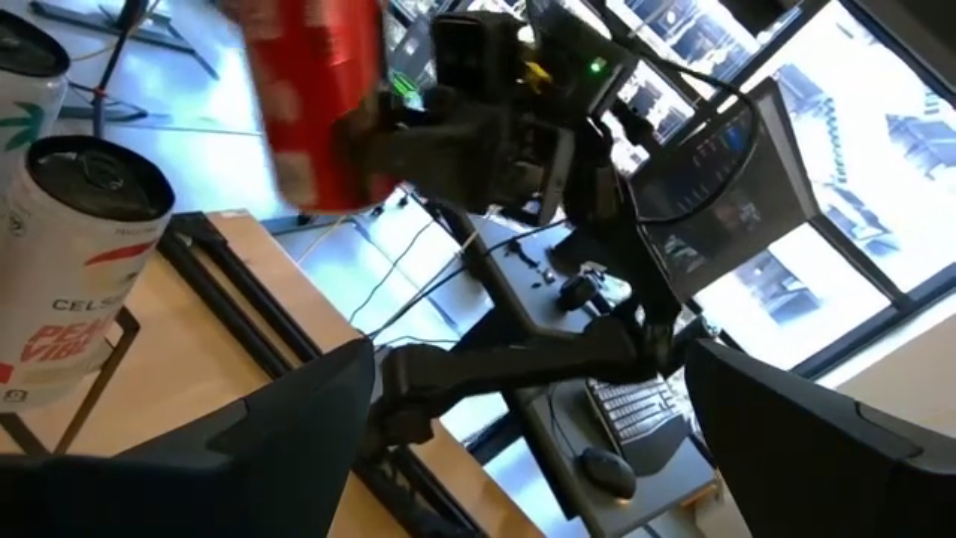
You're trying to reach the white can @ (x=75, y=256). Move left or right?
left
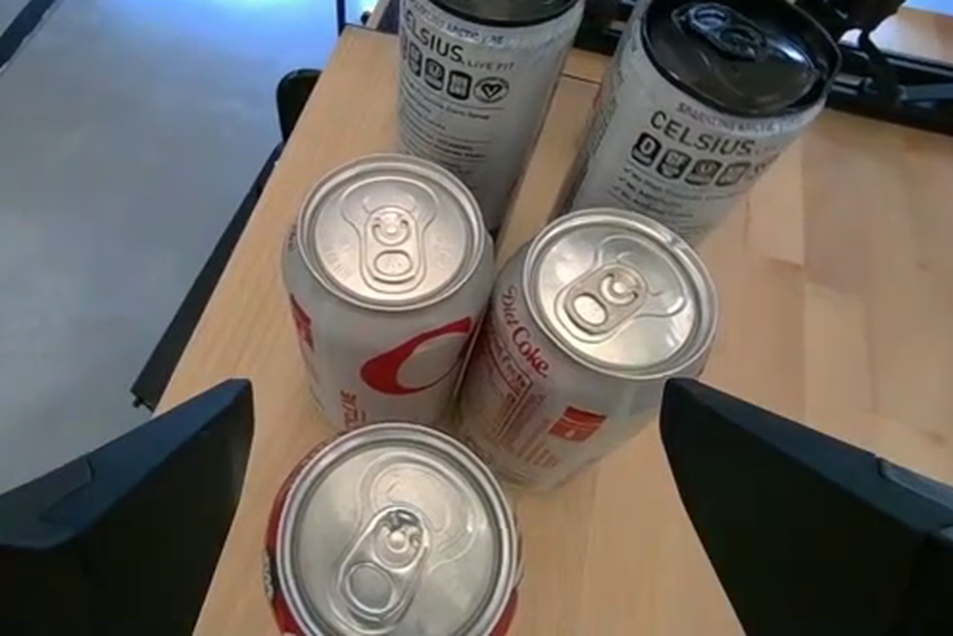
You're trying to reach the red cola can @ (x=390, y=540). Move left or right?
left
